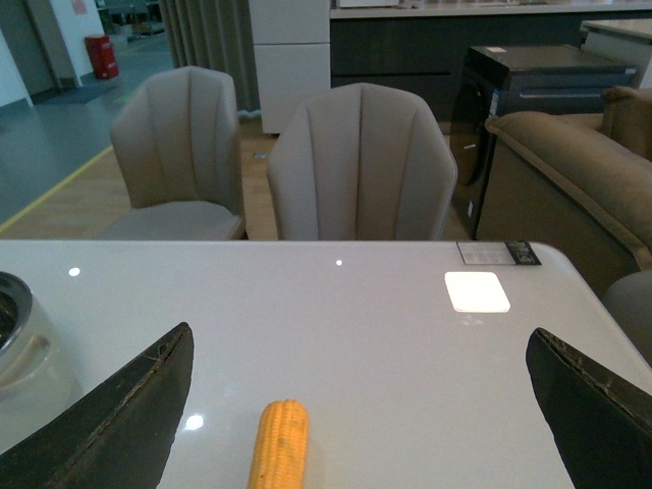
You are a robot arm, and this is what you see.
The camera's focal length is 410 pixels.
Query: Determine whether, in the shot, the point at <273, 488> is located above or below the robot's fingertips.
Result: below
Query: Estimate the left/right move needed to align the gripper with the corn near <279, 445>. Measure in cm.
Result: 5.1 left
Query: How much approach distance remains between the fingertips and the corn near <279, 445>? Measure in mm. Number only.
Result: 155
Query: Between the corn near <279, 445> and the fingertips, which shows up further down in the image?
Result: the corn near <279, 445>
